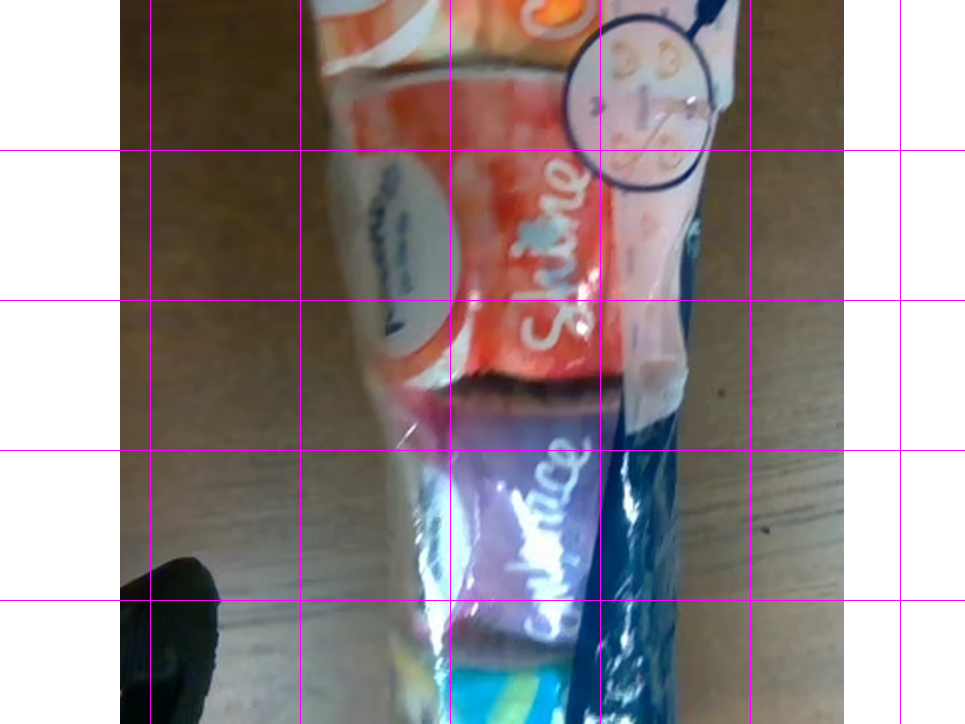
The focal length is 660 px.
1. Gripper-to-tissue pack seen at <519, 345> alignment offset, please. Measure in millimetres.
10 mm to the left and 25 mm up
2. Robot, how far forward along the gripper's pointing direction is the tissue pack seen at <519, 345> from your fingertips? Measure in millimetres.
32 mm
